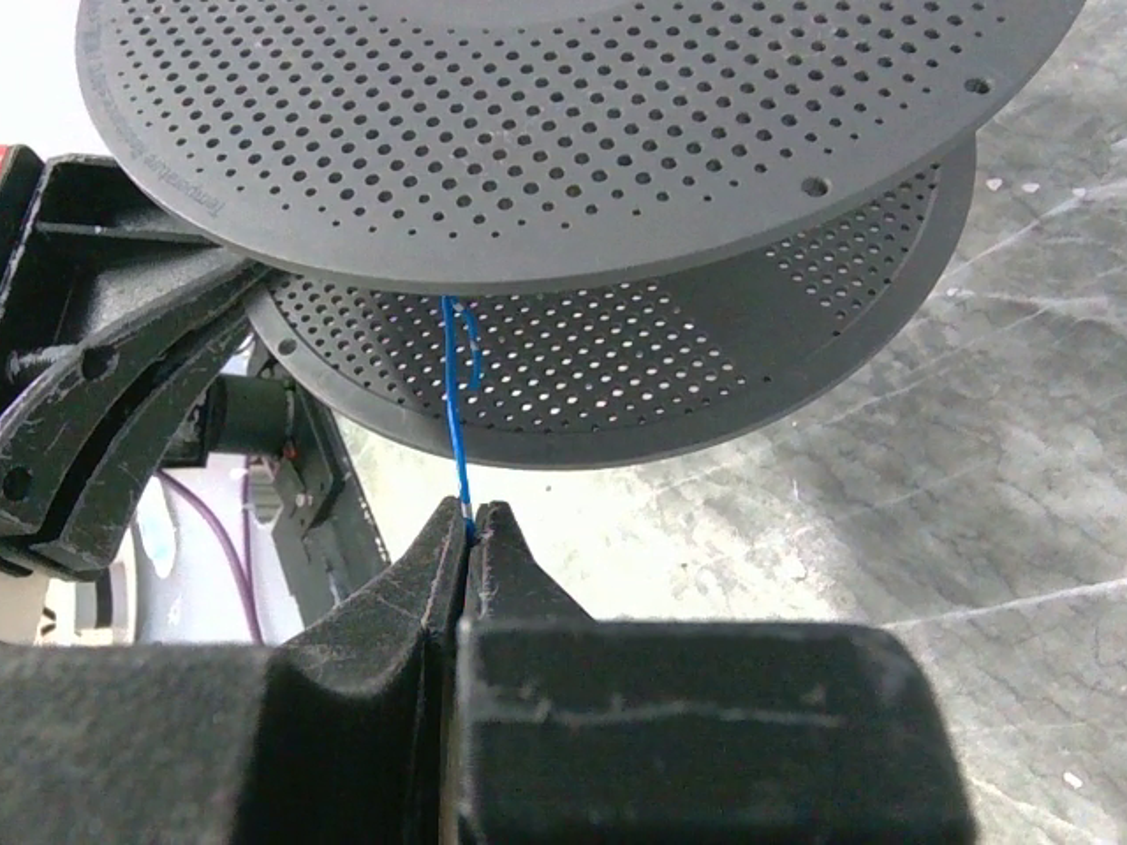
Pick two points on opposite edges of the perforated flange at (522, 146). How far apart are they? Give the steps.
Physical span ≈ 13.5 cm
Opposite edges: (110, 146), (950, 146)
Span in the image = 950 - 110 = 840 px
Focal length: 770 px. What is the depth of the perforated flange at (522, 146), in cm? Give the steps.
Distance = focal length · physical span / span in the image = 770 · 13.5 / 840 = 12.4 cm
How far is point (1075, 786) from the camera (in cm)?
21.4
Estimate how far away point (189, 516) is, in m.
0.799
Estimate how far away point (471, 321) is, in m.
0.181
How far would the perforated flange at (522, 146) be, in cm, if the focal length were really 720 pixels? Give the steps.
Distance = focal length · physical span / span in the image = 720 · 13.5 / 840 = 11.6 cm
